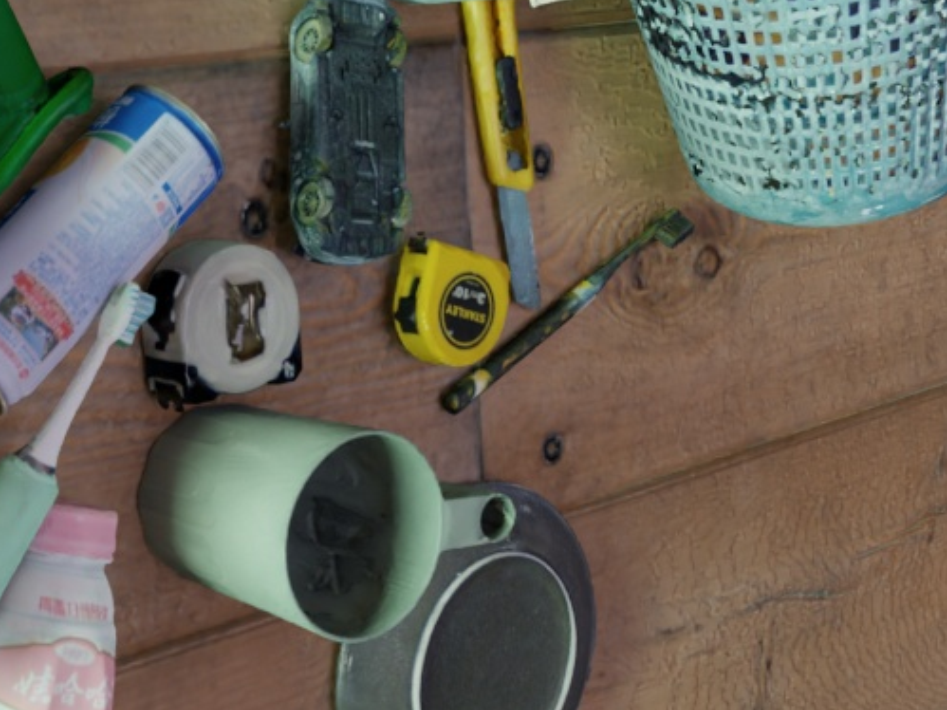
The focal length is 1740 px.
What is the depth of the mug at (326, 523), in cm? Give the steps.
Opposite edges: (148, 449), (435, 571)
Real size ~ 13.0 cm
Apparent size = sqrt((435 - 148)**2 + (571 - 449)**2) = 312 px
Depth = focal length * real size / apparent size = 1740 * 13.0 / 312 = 72.5 cm
